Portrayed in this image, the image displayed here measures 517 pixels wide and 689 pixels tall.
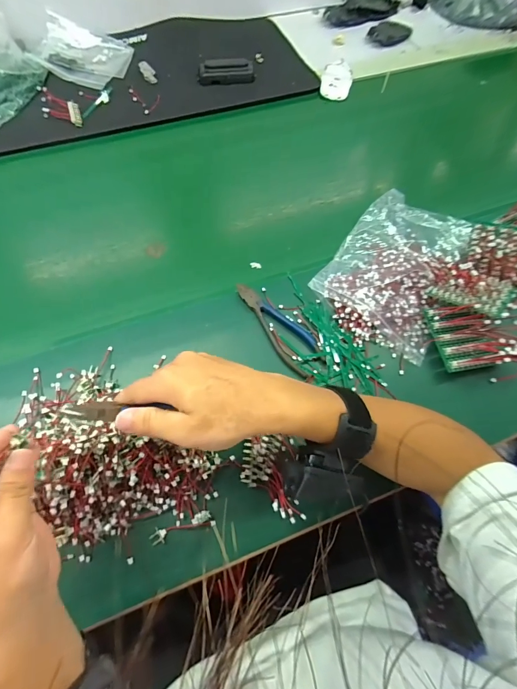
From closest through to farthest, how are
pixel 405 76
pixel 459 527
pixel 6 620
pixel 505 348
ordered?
1. pixel 6 620
2. pixel 459 527
3. pixel 505 348
4. pixel 405 76

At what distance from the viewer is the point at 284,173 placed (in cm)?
61.5

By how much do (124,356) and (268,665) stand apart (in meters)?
0.407

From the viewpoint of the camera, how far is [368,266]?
473mm

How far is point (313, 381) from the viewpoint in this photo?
421mm

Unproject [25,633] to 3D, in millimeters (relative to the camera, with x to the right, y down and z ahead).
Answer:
(-149, 184, 220)

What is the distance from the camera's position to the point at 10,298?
95.2 cm

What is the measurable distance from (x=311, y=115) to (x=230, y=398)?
62.8cm

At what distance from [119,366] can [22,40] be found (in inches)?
29.40

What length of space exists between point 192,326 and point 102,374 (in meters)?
0.122

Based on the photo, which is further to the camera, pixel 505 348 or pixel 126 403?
pixel 505 348

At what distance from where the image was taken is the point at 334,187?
57.8 centimetres

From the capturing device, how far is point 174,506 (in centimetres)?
35.9

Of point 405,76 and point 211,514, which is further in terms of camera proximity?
point 405,76

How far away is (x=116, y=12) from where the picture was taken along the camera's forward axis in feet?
2.389

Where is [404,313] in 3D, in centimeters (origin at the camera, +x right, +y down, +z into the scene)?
(18.9, -4.0, 44.5)

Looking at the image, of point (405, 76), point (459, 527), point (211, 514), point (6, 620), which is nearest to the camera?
point (6, 620)

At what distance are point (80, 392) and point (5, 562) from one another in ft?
0.654

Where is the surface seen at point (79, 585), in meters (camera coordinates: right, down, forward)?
(-0.173, 0.233, 0.333)

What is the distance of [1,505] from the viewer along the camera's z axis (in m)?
0.222

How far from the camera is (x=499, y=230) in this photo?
0.484 metres

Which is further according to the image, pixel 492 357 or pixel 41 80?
pixel 41 80

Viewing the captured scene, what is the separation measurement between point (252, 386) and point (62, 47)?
2.825 ft
